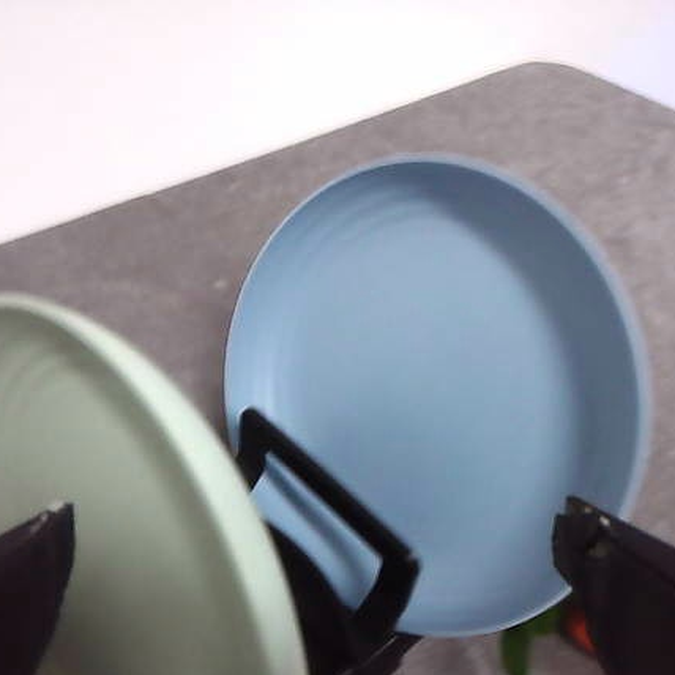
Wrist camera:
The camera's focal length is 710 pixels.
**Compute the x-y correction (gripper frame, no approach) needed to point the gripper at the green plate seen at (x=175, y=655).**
It's 42 mm left and 79 mm down.

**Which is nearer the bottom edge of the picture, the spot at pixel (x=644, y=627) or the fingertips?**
The spot at pixel (x=644, y=627) is closer to the bottom edge than the fingertips.

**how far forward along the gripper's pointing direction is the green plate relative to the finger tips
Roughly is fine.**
Approximately 55 mm.

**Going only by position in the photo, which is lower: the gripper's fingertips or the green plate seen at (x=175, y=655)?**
The green plate seen at (x=175, y=655) is lower in the photo.

